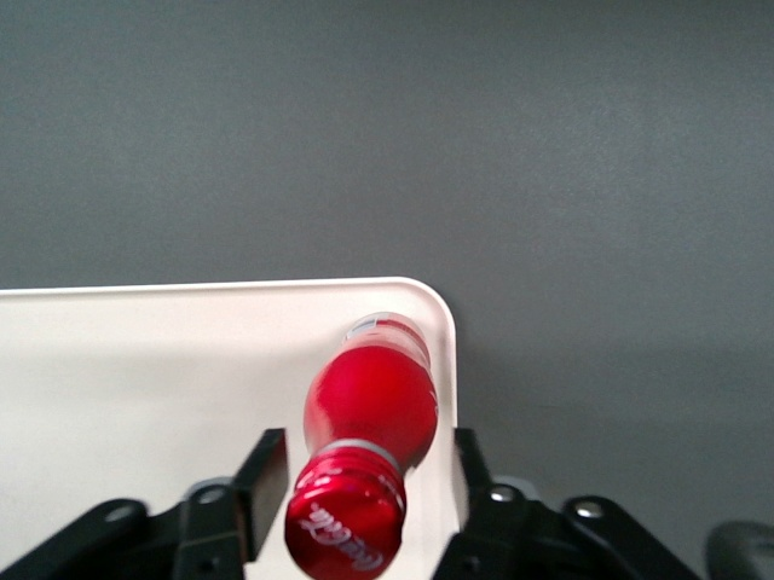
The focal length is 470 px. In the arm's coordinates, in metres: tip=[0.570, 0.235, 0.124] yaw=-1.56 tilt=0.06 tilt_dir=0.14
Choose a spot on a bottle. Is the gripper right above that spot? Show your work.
Bottle: at (369, 406)
Where the gripper would land: (363, 450)
Error right in the picture ≈ 0.002 m
Error up in the picture ≈ 0.014 m
Picture right, in the arm's axes = (cos(yaw), sin(yaw)) = (cos(-1.56), sin(-1.56)) = (0.011, -1.000)
Picture up, in the arm's axes = (-sin(yaw), cos(yaw)) = (1.000, 0.011)
Move = error right × picture right + error up × picture up = 0.002 × (0.011, -1.000) + 0.014 × (1.000, 0.011) = (0.014, -0.002) m
New position = tip + move = (0.570, 0.235) + (0.014, -0.002) = (0.584, 0.233) m
Length of the move = √(0.014² + (-0.002)²) = 0.014 m
Lined up (within 0.02 m)? 0.014 < 0.02, so yes
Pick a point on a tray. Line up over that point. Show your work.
Tray: at (145, 363)
Where the gripper would land: (363, 450)
Error right in the picture ≈ -0.150 m
Error up in the picture ≈ 0.002 m
Picture right, in the arm's axes = (cos(yaw), sin(yaw)) = (cos(-1.56), sin(-1.56)) = (0.011, -1.000)
Picture up, in the arm's axes = (-sin(yaw), cos(yaw)) = (1.000, 0.011)
Move = error right × picture right + error up × picture up = -0.150 × (0.011, -1.000) + 0.002 × (1.000, 0.011) = (0.000, 0.150) m
New position = tip + move = (0.570, 0.235) + (0.000, 0.150) = (0.570, 0.385) m
Length of the move = √(0.000² + 0.150²) = 0.150 m
Lined up to begin with (within 0.02 m)? 0.150 ≥ 0.02, so no
